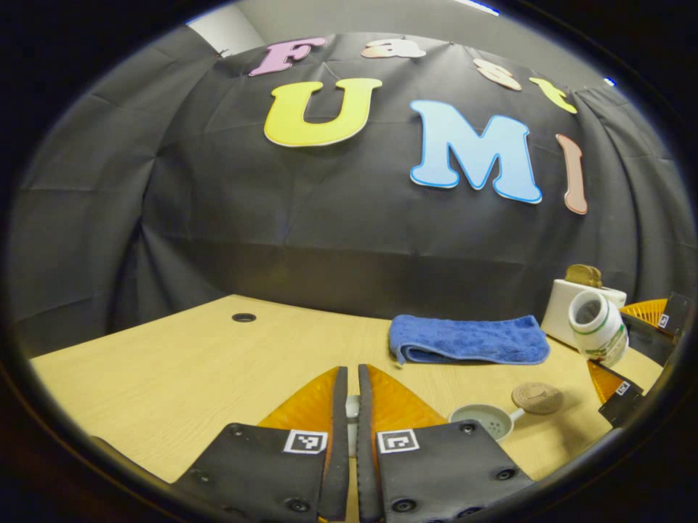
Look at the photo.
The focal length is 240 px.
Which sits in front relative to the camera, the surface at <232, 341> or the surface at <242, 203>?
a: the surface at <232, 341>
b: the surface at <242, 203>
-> a
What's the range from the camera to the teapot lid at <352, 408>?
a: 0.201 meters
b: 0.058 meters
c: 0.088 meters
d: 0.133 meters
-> c
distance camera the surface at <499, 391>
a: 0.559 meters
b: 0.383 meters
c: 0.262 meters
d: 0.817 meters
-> c
